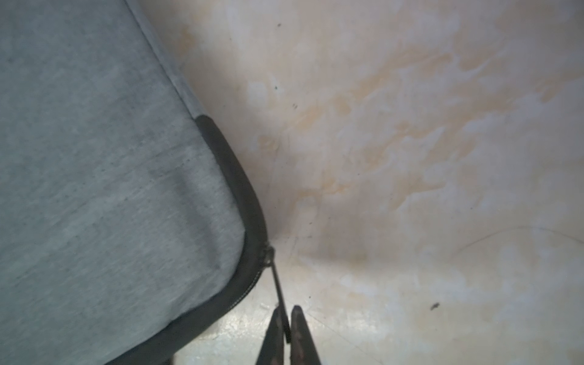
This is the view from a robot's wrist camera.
### Depth estimate for pixel [422, 249], please. [millimetres]
111 millimeters

### how far apart pixel [415, 319] and pixel [98, 290]
[millimetres]
160 millimeters

### please estimate depth for pixel [503, 313]
[millimetres]
106 millimeters

### What's the camera depth reading for pixel [98, 290], in millimetres?
93 millimeters

### For this image, is pixel [491, 60] less than 60 millimeters away from the camera? (Y/N)
N

